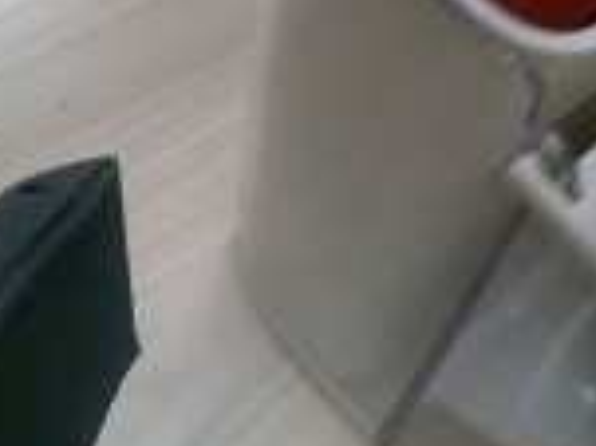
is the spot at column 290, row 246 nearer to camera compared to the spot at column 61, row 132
yes
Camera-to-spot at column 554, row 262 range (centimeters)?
14
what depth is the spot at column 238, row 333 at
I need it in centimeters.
23
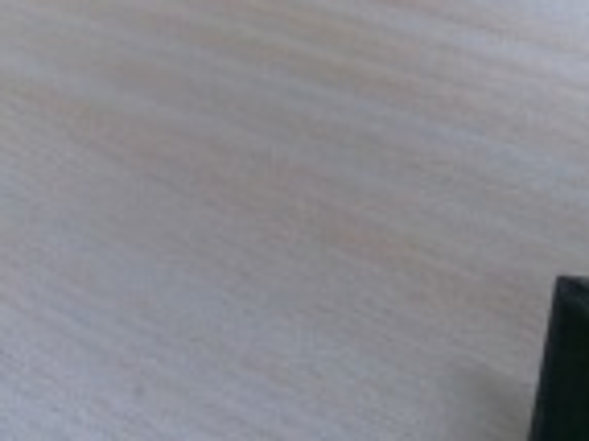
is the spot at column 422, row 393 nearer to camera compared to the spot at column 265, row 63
yes
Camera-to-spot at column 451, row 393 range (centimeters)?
12
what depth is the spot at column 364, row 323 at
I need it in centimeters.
12
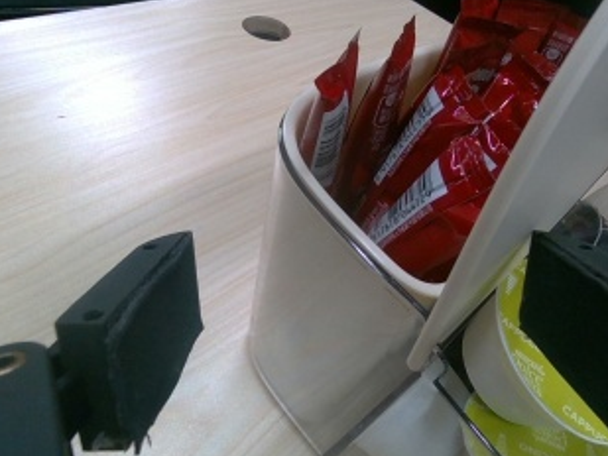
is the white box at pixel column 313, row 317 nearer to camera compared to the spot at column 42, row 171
yes
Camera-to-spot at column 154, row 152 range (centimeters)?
29
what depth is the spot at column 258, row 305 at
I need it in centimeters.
18
